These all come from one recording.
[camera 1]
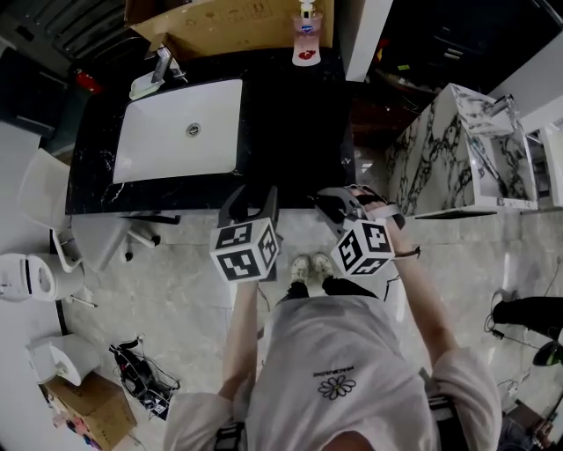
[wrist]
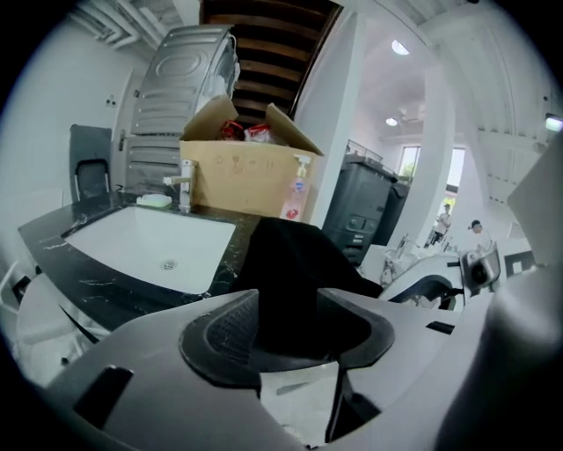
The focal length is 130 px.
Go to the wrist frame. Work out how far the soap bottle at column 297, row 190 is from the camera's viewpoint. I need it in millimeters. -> 447
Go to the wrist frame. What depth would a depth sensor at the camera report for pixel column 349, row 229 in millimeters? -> 985
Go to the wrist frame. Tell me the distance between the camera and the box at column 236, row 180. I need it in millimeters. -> 461
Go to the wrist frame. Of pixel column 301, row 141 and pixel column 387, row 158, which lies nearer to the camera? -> pixel column 301, row 141
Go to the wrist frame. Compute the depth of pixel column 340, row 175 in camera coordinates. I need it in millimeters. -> 943
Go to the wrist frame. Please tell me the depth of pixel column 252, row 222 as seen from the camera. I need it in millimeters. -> 447
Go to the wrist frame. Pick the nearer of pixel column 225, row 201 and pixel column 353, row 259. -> pixel column 225, row 201
